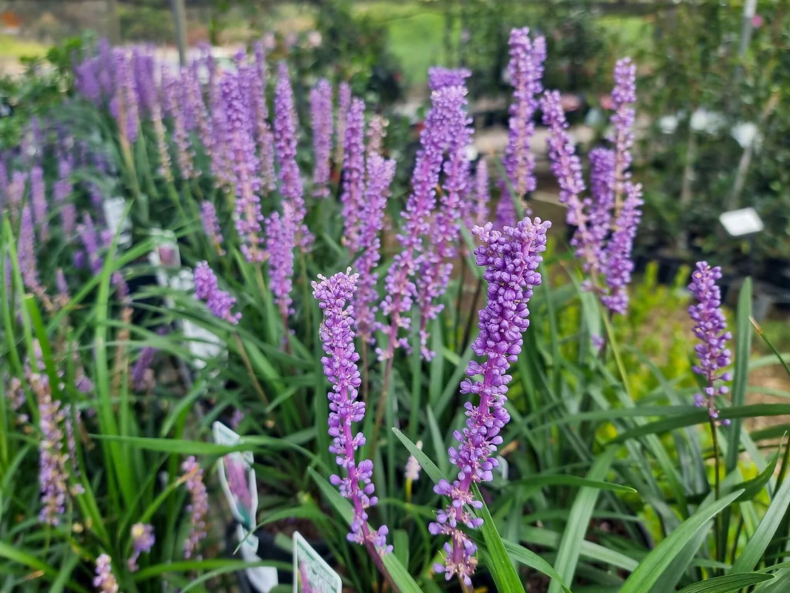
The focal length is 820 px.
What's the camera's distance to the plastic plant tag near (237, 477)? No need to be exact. 53 cm.
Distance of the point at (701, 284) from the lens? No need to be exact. 43 cm.
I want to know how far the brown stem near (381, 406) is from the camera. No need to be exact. 51 cm.
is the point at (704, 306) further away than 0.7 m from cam No.
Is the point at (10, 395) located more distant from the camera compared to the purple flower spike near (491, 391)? Yes.
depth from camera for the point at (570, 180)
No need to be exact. 52 cm.
